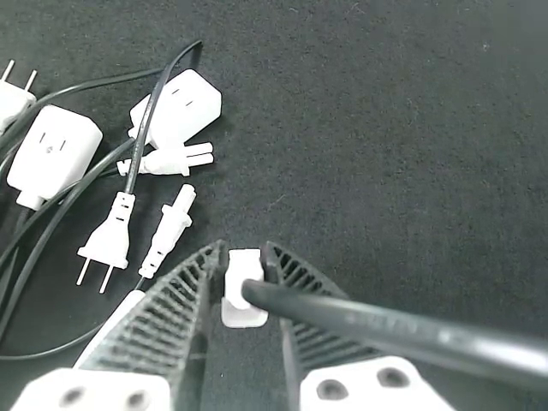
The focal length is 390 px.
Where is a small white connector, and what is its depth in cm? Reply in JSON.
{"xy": [175, 220], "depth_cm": 20.4}
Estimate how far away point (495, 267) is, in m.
0.227
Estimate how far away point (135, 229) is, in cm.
21.5
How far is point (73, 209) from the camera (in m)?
0.215
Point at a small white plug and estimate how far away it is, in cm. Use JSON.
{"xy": [107, 246], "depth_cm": 19.6}
